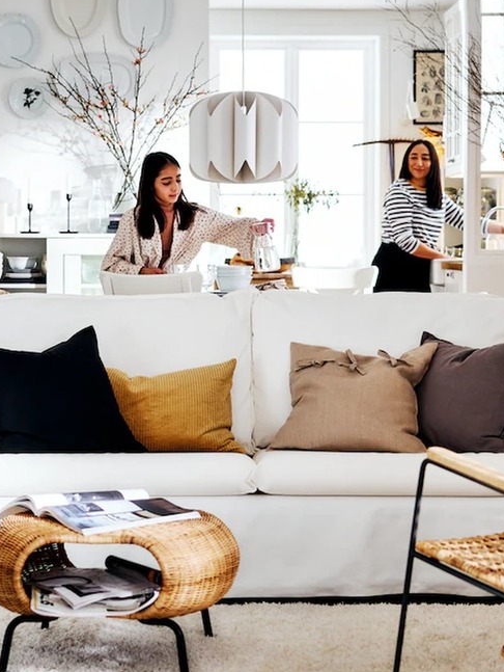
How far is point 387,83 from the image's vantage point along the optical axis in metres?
9.51

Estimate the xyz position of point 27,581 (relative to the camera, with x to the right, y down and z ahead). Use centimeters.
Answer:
(-51, 56, 263)

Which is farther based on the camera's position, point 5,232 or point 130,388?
point 5,232

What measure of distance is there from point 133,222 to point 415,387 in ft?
6.57

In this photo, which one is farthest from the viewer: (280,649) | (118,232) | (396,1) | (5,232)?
(396,1)

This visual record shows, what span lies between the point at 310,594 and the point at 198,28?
4568mm

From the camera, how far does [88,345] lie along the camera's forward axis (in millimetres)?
3510

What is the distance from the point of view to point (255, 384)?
3729 millimetres

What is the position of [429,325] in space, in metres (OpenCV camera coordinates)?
(0.58, -0.03, 3.75)

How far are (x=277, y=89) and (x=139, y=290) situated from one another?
5.56 metres

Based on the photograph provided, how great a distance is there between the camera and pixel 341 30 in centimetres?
953

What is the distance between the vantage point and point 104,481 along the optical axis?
3198 mm

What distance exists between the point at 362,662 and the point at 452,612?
0.48m

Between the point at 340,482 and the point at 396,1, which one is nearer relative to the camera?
the point at 340,482

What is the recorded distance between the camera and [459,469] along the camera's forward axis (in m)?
2.25

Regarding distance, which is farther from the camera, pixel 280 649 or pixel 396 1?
pixel 396 1

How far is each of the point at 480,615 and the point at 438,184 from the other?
3.19 metres

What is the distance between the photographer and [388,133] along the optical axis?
9.54 meters

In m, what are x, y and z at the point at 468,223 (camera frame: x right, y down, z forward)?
(1.32, -0.68, 6.97)

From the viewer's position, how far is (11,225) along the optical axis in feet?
22.7

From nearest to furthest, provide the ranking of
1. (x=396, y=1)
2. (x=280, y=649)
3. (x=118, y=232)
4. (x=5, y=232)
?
1. (x=280, y=649)
2. (x=118, y=232)
3. (x=5, y=232)
4. (x=396, y=1)

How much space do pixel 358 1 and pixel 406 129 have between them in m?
1.12

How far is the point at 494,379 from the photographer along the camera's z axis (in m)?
3.41
